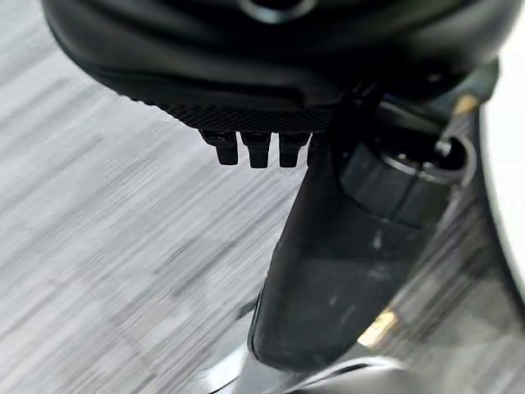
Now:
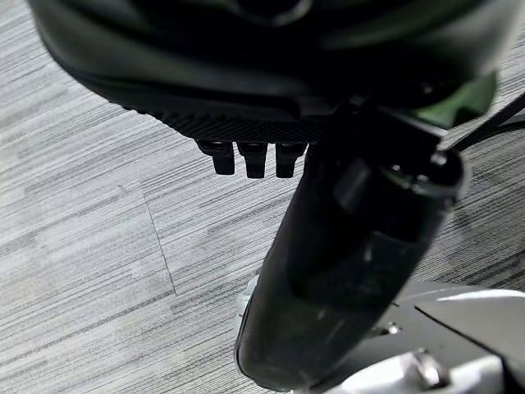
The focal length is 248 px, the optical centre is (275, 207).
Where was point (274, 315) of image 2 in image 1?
on the gripper
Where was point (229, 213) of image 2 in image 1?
[205, 264]
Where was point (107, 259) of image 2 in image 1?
[92, 361]
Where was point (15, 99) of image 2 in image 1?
out of view
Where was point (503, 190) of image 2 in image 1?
hidden
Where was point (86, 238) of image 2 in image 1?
[58, 347]
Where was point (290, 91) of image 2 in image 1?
on the gripper
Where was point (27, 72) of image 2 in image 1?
out of view
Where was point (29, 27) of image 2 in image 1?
out of view
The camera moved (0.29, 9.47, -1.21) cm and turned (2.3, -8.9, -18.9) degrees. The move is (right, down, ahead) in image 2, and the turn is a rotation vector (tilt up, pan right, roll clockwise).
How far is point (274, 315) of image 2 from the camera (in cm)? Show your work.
Same point in image 1: it moves with the camera, so can't triangulate
Depth by eye ≈ 7.5 cm
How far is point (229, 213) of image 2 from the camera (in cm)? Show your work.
Same point in image 1: (205, 264)
Lens distortion: small
With the camera's turn undone = (205, 264) rotated by (-2.3, 8.9, 18.9) degrees = (228, 253)
Parallax in y = 253 − 213 = 40 px
Pixels from centre = 253 − 207 = 46 px
Depth = (focal length × move down − pixels from centre × move ahead) / parallax = (248 × 9.47 − 46 × (-1.21)) / 40 = (2348.56 − (-55.66)) / 40 = 2404.22 / 40 = 60.1 cm
